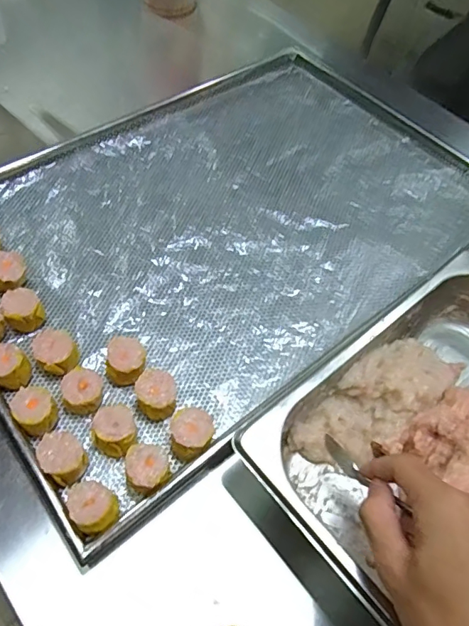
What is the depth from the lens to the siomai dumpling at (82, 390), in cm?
41.8
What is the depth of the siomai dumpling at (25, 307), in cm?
46.0
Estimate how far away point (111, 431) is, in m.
0.388
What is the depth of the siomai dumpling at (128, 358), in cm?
43.5
